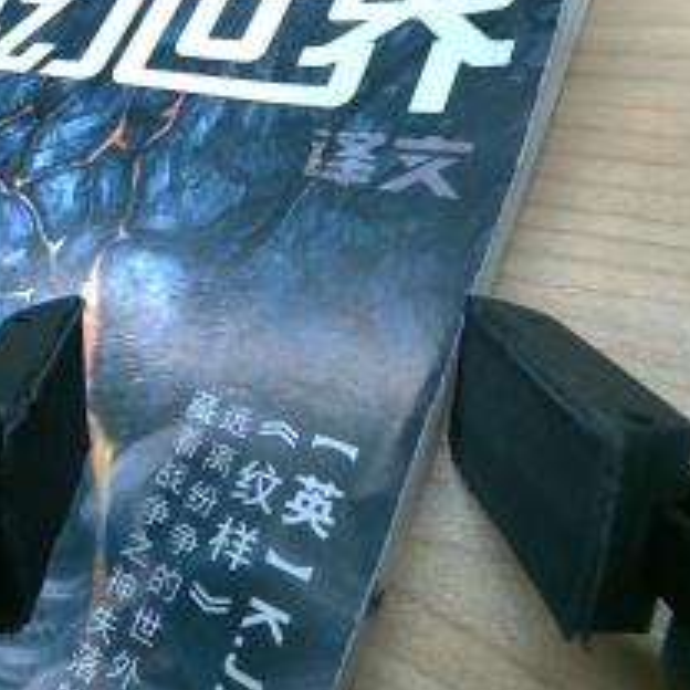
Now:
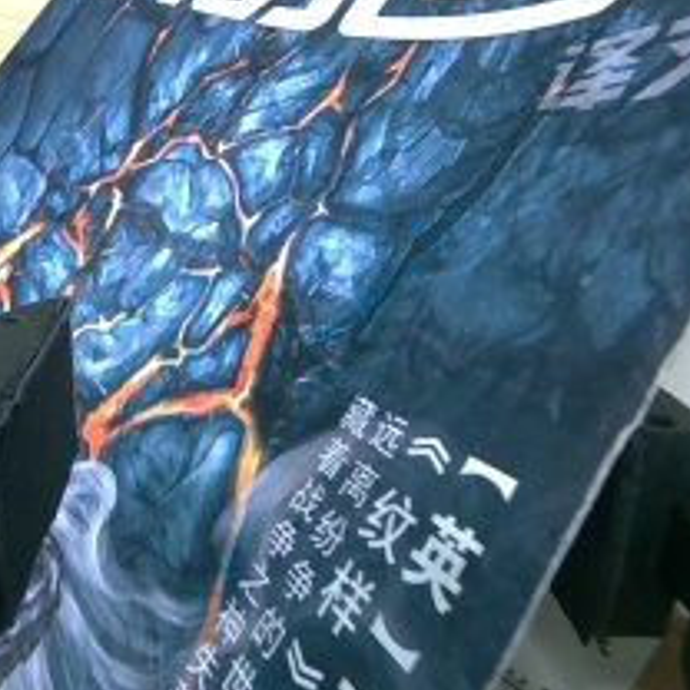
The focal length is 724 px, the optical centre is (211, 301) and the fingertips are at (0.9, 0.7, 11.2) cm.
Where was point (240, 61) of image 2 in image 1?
[26, 107]
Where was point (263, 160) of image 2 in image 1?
[60, 191]
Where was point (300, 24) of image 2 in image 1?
[76, 74]
